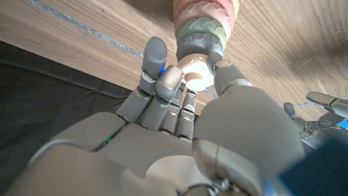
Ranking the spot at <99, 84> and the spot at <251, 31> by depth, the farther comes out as the spot at <99, 84>.
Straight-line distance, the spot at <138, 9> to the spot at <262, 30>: 20.7cm.
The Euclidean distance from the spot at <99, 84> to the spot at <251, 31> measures 50.4cm.
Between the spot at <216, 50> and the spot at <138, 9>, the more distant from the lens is the spot at <138, 9>.
